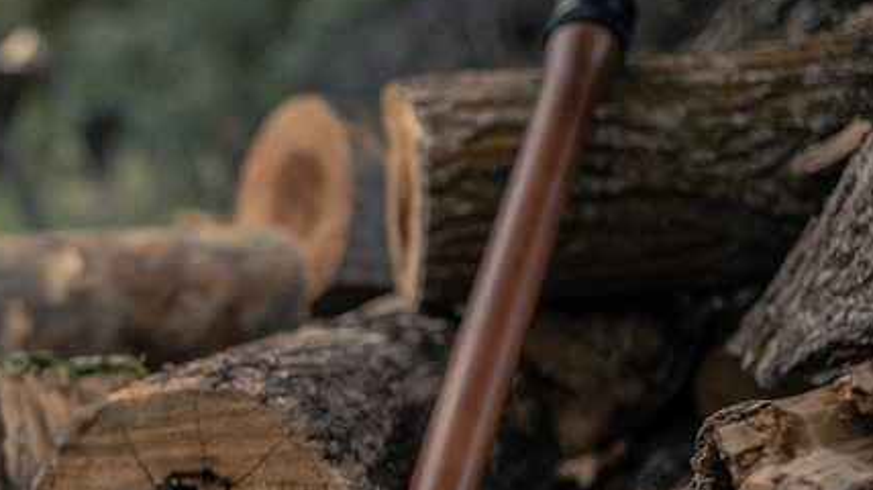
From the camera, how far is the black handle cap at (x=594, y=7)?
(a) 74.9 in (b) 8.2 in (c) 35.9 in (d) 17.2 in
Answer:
(c) 35.9 in
